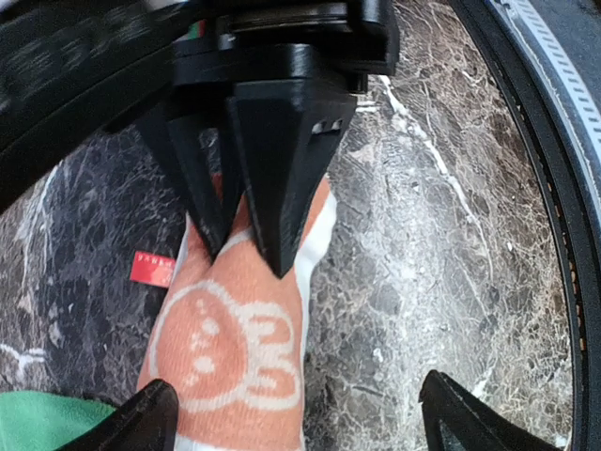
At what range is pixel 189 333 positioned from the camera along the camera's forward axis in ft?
0.358

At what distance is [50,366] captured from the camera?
0.152 meters

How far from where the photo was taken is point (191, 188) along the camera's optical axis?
0.109 m

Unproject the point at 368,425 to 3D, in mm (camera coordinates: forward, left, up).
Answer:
(143, -40, -103)

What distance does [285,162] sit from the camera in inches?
3.41

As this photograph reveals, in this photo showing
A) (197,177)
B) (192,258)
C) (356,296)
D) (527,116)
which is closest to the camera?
(197,177)

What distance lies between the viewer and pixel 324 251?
0.504 feet

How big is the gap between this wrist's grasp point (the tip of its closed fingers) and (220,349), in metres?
0.032

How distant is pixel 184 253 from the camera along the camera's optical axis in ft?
0.492

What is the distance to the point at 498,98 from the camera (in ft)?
0.647

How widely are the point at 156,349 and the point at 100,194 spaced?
0.122 meters

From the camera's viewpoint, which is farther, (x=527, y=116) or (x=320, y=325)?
(x=527, y=116)

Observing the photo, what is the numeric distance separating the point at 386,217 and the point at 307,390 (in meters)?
0.102

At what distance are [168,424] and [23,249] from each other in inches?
7.21

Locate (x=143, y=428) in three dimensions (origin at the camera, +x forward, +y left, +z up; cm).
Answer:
(6.8, 4.0, -5.4)

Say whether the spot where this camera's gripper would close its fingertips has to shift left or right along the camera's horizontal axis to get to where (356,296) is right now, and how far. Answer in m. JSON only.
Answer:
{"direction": "right", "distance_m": 0.031}

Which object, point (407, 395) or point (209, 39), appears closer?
point (209, 39)

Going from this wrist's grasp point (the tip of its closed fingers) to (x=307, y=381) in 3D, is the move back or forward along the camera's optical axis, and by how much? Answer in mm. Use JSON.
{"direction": "forward", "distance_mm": 59}

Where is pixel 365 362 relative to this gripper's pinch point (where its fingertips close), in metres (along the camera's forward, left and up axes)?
(0.061, -0.035, -0.015)

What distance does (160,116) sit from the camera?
0.300 feet

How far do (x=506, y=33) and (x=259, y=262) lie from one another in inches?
12.13

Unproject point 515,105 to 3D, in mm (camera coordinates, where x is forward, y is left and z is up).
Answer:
(196, -172, 93)

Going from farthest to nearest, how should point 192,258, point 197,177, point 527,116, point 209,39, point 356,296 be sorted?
point 527,116
point 356,296
point 192,258
point 197,177
point 209,39

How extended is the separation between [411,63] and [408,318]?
0.581 ft

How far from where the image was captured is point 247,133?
0.084 metres

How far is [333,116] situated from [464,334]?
0.136m

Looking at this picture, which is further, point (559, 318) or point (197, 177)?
point (559, 318)
